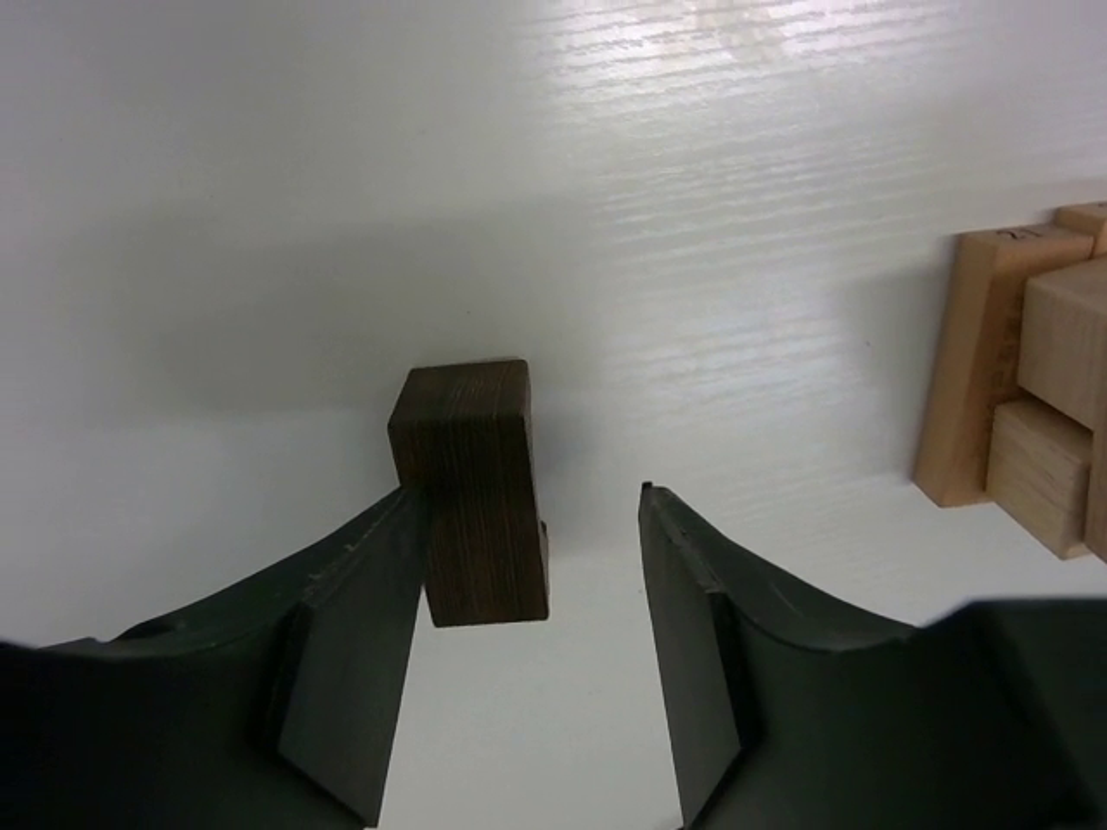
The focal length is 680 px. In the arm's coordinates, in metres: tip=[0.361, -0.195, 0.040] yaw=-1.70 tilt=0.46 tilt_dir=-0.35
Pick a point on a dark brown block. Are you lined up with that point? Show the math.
Dark brown block: pixel (459, 427)
Going straight down, the gripper lands at: (529, 499)
Offset right in the image ≈ -0.013 m
Offset up in the image ≈ 0.018 m
Image right, in the arm's axes = (cos(yaw), sin(yaw)) = (cos(-1.70), sin(-1.70)) = (-0.129, -0.992)
Image up, in the arm's axes = (-sin(yaw), cos(yaw)) = (0.992, -0.129)
Move = offset right × image right + offset up × image up = -0.013 × (-0.129, -0.992) + 0.018 × (0.992, -0.129) = (0.020, 0.011) m
New position = tip + move = (0.361, -0.195) + (0.020, 0.011) = (0.381, -0.184) m
Length of the move = √(0.020² + 0.011²) = 0.023 m
Lined up (within 0.02 m)? 0.023 ≥ 0.02, so no
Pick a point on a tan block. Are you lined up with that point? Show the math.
Tan block: pixel (974, 381)
Going straight down, the gripper lands at: (529, 499)
Offset right in the image ≈ 0.116 m
Offset up in the image ≈ 0.015 m
Image right, in the arm's axes = (cos(yaw), sin(yaw)) = (cos(-1.70), sin(-1.70)) = (-0.129, -0.992)
Image up, in the arm's axes = (-sin(yaw), cos(yaw)) = (0.992, -0.129)
Move = offset right × image right + offset up × image up = 0.116 × (-0.129, -0.992) + 0.015 × (0.992, -0.129) = (0.000, -0.117) m
New position = tip + move = (0.361, -0.195) + (0.000, -0.117) = (0.361, -0.312) m
Length of the move = √(0.000² + (-0.117)²) = 0.117 m
Lined up (within 0.02 m)? 0.117 ≥ 0.02, so no
